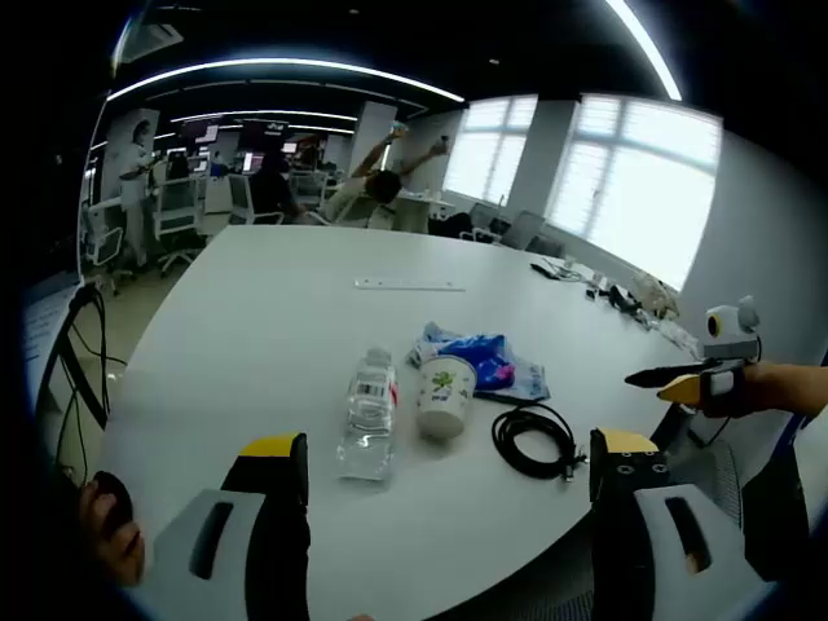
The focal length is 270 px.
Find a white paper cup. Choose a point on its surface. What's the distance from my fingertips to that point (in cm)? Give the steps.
Where the fingertips would meet: pixel (435, 425), depth ≈ 12.4 cm
White paper cup: pixel (449, 378), depth ≈ 30.6 cm
Ahead = object depth - fingertip depth = 30.6 - 12.4 = 18.2 cm
Right of the fingertips ≈ 1.2 cm
Down from the fingertips ≈ 1.6 cm
Total distance = sqrt(ahead^2 + right^2 + down^2) = sqrt(18.2^2 + 1.2^2 + 1.6^2) = 18.3 cm
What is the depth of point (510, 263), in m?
1.194
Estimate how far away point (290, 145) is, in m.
4.383
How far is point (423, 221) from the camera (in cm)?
323.5
